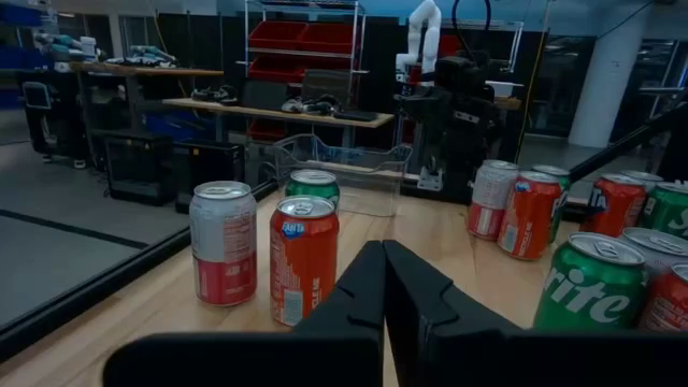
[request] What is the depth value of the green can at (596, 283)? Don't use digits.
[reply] Twenty-seven centimetres
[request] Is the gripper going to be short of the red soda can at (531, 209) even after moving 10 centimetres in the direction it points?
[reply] Yes
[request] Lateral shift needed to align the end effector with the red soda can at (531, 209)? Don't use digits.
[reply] Right: twenty-five centimetres
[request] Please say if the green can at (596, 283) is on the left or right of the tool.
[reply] Right
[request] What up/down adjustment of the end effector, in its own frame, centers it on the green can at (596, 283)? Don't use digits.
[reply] Down: ten centimetres
